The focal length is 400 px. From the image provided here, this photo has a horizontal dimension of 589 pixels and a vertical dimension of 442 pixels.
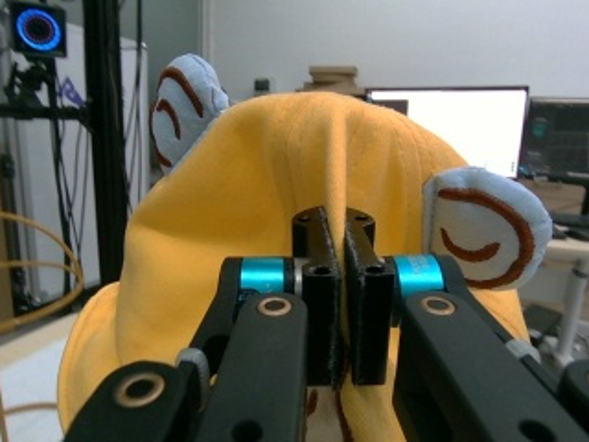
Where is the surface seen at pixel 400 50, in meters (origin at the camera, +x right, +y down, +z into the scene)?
(0.792, -1.275, 2.999)

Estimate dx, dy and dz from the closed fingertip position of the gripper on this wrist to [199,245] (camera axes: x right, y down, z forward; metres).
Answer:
(-0.047, 0.002, 0.053)

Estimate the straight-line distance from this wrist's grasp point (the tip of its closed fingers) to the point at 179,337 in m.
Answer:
0.080

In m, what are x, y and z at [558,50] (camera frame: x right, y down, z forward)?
(1.635, -1.055, 2.485)

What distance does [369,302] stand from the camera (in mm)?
82

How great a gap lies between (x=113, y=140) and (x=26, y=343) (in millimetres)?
867

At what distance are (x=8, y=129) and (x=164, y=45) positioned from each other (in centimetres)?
212.7

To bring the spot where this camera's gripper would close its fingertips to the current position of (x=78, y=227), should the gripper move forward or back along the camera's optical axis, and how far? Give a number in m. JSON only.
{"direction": "forward", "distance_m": 1.142}

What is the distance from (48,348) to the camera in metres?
0.581

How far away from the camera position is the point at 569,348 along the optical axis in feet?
5.446

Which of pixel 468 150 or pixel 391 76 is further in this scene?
pixel 391 76

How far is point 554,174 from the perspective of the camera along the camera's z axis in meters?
1.559

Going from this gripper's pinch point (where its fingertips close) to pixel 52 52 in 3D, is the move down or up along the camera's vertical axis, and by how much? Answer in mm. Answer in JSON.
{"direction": "up", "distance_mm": 464}

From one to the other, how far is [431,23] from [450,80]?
0.430 m

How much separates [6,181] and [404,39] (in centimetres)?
269.2

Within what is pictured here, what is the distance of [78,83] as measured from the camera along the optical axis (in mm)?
1882

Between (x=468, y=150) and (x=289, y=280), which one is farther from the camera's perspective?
(x=468, y=150)

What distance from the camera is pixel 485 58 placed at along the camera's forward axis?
2709mm

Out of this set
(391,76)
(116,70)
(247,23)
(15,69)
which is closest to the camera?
(15,69)

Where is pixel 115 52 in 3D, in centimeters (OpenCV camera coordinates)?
(-58.2, -54.6, 127.9)

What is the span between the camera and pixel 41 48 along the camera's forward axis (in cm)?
104.2

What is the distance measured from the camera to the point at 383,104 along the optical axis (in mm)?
1696

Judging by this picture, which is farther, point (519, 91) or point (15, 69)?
point (519, 91)

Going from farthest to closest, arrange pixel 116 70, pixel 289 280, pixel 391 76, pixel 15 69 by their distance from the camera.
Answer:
pixel 391 76
pixel 116 70
pixel 15 69
pixel 289 280

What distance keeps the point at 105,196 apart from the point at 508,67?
2599 millimetres

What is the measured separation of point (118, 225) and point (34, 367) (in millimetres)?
922

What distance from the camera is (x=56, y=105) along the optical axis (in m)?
1.176
